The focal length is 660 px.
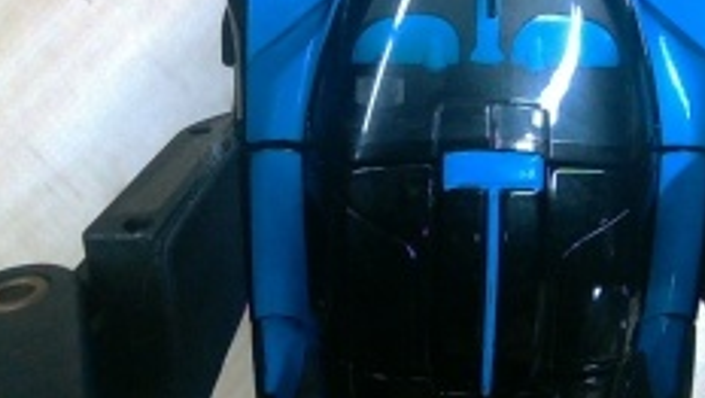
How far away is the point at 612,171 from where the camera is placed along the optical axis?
0.076 m

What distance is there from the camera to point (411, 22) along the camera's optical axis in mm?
75

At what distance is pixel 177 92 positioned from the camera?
0.225m

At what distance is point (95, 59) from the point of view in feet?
0.754

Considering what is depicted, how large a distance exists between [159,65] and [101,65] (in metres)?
0.020

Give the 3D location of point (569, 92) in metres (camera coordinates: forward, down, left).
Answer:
(0.075, -0.012, -0.026)

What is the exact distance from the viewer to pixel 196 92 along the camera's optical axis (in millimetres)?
224

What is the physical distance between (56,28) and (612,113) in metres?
0.211

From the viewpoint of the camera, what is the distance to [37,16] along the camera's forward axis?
0.764ft

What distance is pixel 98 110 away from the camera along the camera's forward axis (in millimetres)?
230

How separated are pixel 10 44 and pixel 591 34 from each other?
22.0cm

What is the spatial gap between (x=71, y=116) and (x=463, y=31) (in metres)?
0.190

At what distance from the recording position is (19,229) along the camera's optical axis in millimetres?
234

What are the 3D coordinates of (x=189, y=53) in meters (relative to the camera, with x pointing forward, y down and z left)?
(0.225, -0.050, 0.055)

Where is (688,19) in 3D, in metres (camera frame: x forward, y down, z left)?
(0.075, -0.022, -0.041)

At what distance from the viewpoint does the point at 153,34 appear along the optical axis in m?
0.227
